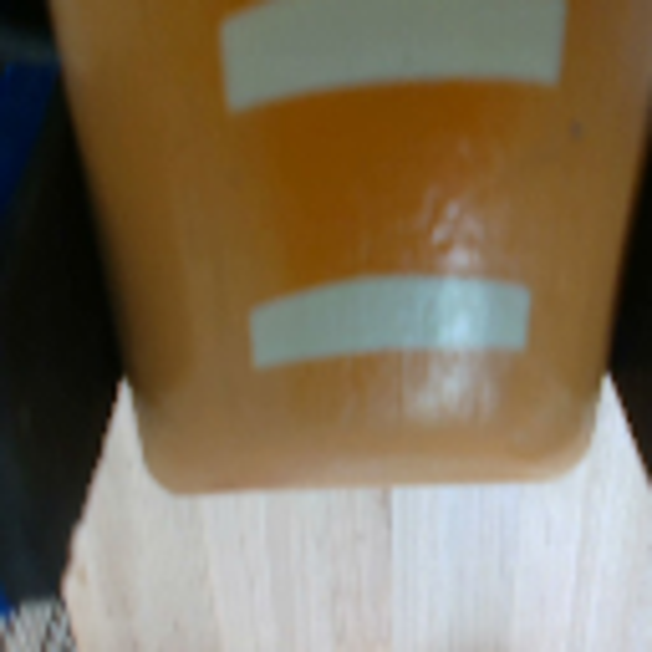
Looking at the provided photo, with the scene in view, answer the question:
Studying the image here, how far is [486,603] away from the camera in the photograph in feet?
1.18

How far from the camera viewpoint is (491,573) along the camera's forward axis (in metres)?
0.35

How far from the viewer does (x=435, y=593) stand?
359mm

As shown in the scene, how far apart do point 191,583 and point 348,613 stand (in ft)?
0.30

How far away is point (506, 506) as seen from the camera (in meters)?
0.33

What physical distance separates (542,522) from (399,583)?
0.268 ft

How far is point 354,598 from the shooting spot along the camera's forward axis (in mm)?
357

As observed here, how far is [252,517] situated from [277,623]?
0.06m

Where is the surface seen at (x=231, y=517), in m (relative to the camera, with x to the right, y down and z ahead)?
(-0.050, 0.076, 0.332)

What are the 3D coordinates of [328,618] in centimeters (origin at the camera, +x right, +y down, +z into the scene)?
(0.1, 12.6, 36.1)

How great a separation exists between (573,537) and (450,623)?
80mm

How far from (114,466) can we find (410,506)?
6.05 inches

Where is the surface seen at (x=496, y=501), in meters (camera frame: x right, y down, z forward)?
(0.089, 0.070, 0.333)

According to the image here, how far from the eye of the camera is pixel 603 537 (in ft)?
1.10

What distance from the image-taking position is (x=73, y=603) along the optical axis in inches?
14.22

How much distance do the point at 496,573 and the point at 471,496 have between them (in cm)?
4.5

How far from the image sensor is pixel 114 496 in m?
0.33

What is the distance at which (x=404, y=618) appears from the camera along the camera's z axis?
365 mm
